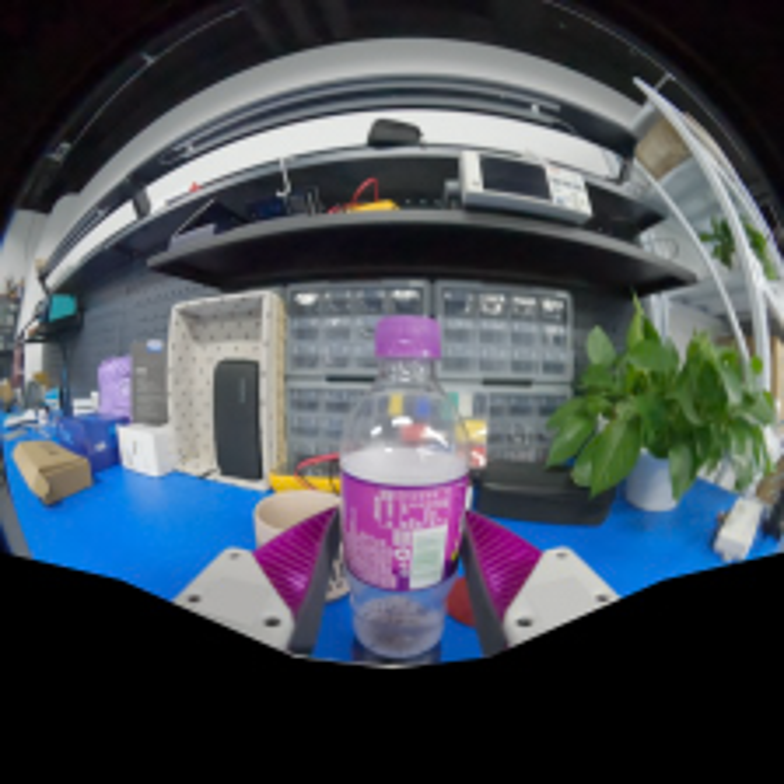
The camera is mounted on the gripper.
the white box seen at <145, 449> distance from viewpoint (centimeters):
45.1
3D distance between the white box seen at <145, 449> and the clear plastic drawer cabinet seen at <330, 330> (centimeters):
45.7
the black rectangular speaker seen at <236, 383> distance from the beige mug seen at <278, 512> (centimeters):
28.7
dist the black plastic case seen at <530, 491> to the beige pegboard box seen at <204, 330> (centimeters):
67.7
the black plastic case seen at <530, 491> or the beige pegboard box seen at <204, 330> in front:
black plastic case
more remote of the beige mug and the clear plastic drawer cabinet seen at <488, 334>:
clear plastic drawer cabinet
